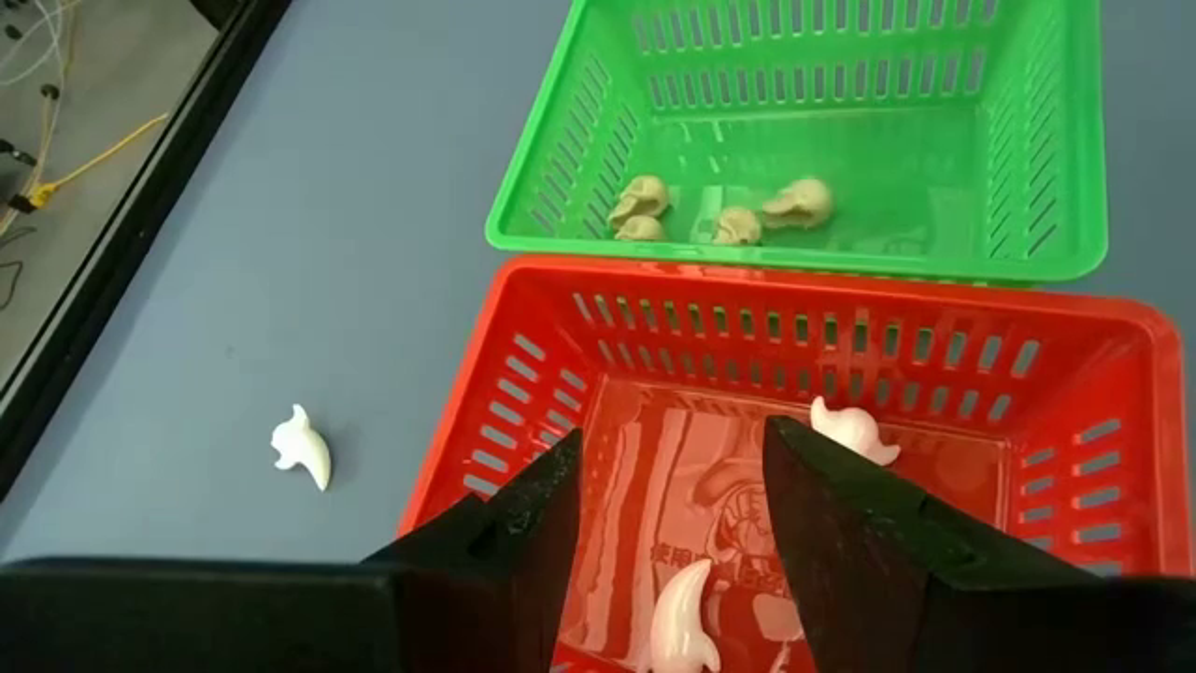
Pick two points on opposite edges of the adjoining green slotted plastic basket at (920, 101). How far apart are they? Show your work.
True span: about 15.0 cm
Opposite edges: (520, 142), (1103, 142)
Apparent span = 1103 - 520 = 583 px
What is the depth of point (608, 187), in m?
0.231
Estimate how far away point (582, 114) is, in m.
0.215
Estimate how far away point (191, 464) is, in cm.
26.1
